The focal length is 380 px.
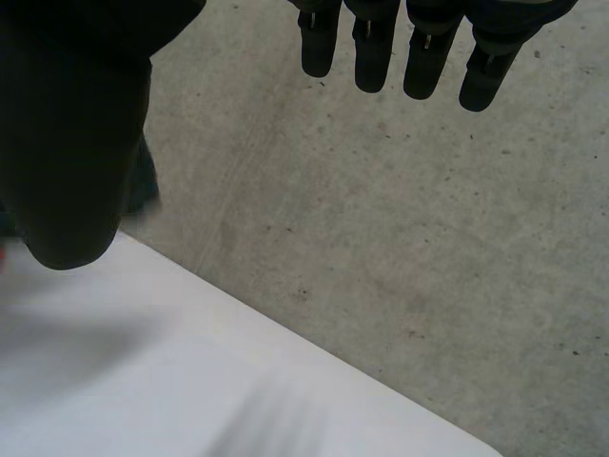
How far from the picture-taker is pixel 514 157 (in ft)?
1.940

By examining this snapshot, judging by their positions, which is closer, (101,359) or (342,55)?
(101,359)

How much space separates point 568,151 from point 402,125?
0.255 metres

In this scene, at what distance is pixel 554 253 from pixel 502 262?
76mm

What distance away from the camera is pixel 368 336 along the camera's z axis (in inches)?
26.44

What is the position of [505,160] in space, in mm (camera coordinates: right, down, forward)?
(326, -104, 595)

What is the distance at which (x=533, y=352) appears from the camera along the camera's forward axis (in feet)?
1.994

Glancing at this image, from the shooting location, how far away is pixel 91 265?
0.590 meters

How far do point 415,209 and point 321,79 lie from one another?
278 mm

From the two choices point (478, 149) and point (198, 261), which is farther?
point (198, 261)

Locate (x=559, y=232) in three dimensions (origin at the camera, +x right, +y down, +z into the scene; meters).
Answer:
(0.406, 0.012, 0.584)

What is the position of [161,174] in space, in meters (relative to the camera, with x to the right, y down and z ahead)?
(-0.278, -0.101, 0.743)

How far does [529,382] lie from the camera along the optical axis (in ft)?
2.011

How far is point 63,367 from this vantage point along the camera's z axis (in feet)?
1.244

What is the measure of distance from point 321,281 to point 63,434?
446 millimetres

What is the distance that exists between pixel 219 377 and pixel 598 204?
60.9cm

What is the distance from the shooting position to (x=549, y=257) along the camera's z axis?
1.938 feet

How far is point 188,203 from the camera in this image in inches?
28.95

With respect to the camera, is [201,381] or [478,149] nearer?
[201,381]

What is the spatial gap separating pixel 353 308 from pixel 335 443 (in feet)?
0.822

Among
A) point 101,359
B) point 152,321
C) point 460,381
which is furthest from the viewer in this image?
point 460,381

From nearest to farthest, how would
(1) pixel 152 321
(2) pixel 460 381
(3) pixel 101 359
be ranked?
(3) pixel 101 359 < (1) pixel 152 321 < (2) pixel 460 381

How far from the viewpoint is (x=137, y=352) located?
17.63 inches
